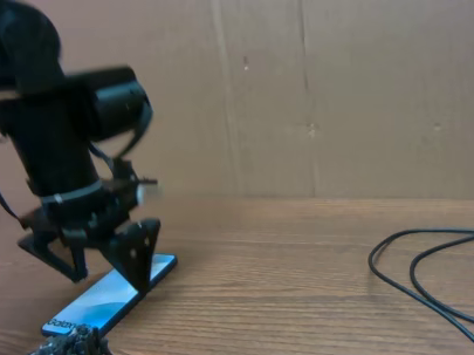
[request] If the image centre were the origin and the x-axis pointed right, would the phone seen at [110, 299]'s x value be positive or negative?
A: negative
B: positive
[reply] A
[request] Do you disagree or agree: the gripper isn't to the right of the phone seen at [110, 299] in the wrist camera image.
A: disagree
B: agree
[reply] A
